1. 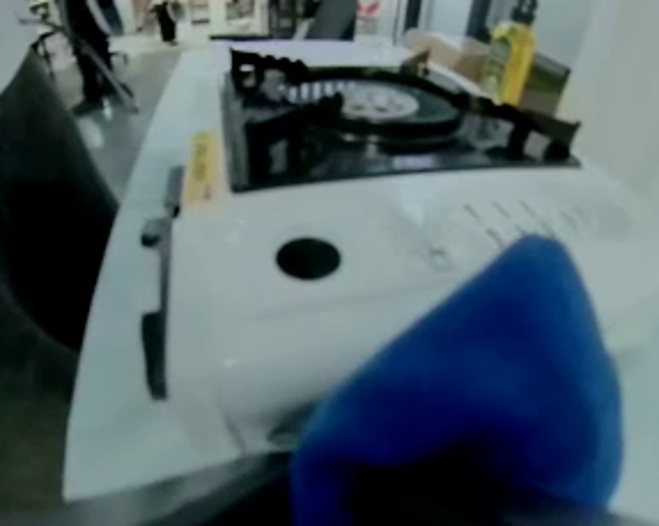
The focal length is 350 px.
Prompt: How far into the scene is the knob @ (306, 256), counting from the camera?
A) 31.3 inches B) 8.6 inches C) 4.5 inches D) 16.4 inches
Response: C)

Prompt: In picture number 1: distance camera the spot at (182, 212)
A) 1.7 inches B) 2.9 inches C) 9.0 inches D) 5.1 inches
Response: D)

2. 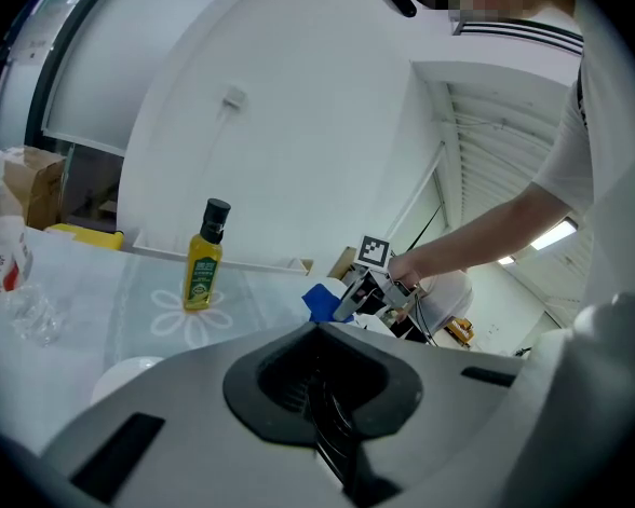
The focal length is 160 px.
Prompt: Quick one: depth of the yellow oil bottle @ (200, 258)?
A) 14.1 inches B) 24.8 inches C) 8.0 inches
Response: C)

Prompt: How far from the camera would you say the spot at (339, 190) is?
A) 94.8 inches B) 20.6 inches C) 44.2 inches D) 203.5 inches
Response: C)

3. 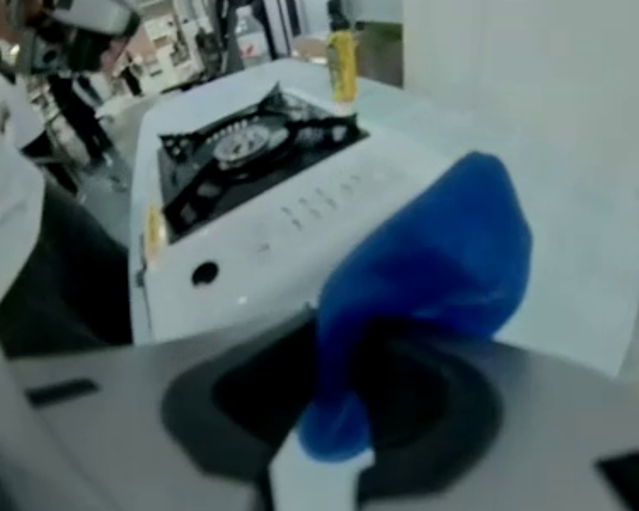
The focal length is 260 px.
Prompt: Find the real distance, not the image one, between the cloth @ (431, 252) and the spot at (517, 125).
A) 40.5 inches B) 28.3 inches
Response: A)

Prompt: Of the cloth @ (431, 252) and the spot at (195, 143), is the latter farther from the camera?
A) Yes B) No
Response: A)

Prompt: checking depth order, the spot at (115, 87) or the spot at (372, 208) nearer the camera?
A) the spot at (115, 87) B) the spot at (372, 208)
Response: B)

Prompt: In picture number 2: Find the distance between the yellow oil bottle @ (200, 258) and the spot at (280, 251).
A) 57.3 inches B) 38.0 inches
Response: B)

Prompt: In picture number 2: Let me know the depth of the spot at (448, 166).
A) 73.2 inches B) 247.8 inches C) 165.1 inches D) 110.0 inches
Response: A)

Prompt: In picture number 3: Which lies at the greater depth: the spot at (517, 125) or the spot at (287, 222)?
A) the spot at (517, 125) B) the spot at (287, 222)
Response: A)

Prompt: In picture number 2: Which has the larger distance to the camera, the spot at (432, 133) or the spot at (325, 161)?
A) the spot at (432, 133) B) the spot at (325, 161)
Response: A)

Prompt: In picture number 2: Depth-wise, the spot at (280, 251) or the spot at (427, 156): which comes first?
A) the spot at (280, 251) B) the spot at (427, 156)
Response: A)

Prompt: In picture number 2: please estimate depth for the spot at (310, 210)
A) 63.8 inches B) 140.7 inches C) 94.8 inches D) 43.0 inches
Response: D)

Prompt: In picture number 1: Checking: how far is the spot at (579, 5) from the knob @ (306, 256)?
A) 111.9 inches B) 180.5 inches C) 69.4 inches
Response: C)

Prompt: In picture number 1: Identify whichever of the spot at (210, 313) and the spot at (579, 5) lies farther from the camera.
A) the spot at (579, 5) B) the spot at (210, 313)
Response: A)

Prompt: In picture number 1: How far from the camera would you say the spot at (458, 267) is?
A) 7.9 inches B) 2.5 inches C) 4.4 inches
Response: C)

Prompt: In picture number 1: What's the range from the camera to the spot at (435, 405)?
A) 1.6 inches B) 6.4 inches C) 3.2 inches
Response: C)

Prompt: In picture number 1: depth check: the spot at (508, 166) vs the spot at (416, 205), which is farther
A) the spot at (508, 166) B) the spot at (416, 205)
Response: A)

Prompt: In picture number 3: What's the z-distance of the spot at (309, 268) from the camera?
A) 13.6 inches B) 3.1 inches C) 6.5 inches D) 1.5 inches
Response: C)

